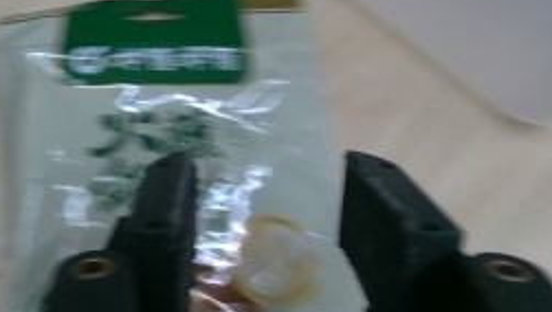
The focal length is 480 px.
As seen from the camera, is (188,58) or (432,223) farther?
(188,58)

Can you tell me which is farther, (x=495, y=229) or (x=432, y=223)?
(x=495, y=229)

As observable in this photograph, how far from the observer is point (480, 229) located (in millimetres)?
176

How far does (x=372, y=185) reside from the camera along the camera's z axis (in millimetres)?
91

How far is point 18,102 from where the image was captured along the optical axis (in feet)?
0.59

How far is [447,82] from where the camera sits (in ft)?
0.66

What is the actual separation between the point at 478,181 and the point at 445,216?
112mm

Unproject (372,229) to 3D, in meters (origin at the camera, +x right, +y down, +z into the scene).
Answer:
(0.018, 0.014, 0.091)

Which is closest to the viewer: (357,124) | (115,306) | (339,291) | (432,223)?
(115,306)

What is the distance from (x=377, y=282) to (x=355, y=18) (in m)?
0.15

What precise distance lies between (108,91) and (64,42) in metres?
0.03

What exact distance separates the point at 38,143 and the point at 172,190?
0.11m

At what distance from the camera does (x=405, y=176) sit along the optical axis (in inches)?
3.74

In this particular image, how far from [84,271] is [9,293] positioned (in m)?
0.10

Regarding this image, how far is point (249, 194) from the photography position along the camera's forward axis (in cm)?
17.1

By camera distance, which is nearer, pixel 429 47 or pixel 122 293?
pixel 122 293

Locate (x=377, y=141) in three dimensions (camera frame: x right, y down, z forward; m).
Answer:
(0.038, -0.005, 0.187)

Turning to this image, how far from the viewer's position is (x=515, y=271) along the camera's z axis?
0.07 metres

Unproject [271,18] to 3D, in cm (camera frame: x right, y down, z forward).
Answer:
(-0.2, -5.9, 20.6)

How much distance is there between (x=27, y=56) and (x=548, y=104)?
20.2 cm

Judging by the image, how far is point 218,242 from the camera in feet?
0.52

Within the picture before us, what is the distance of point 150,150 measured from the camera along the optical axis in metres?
0.17

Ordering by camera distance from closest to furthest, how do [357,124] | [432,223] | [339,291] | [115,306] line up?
[115,306], [432,223], [339,291], [357,124]
